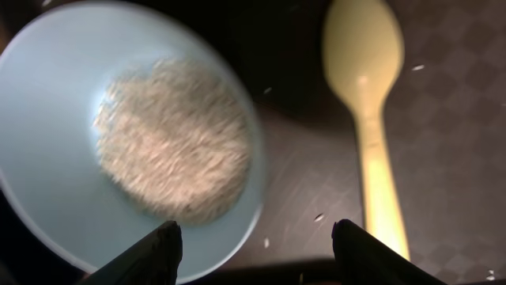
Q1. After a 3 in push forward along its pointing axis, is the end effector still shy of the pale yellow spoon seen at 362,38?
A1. No

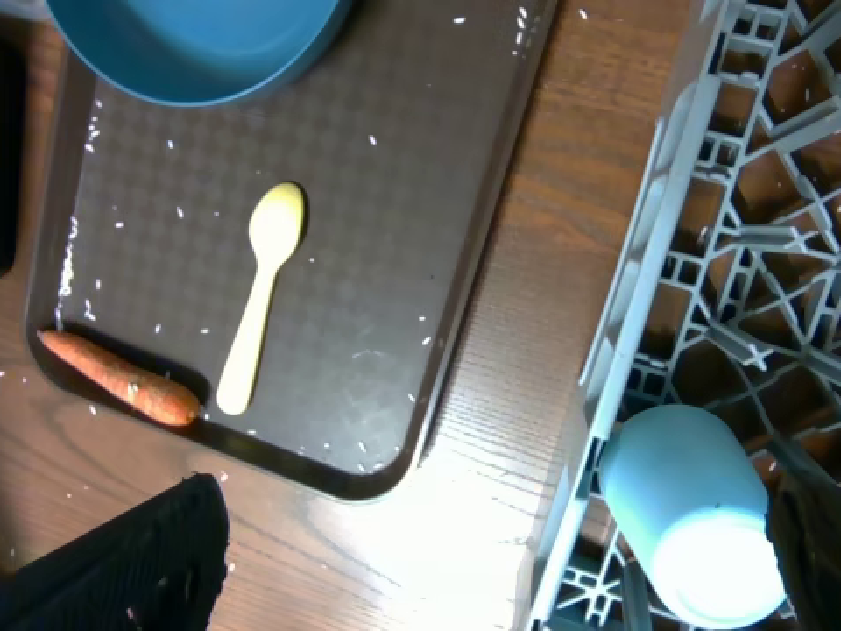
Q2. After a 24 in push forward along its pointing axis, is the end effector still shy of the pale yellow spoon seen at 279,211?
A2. No

